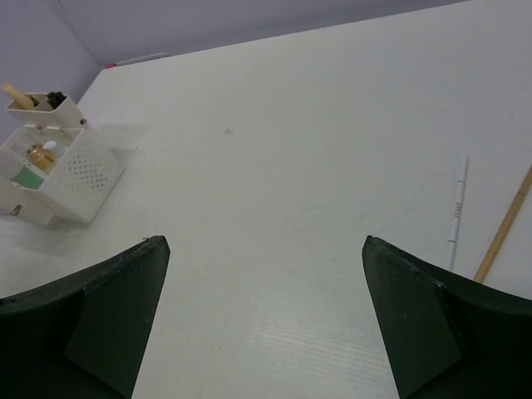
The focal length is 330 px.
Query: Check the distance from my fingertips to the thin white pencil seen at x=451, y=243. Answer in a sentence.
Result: The thin white pencil seen at x=451, y=243 is 10.0 inches away.
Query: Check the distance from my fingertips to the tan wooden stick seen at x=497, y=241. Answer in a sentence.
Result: The tan wooden stick seen at x=497, y=241 is 10.7 inches away.
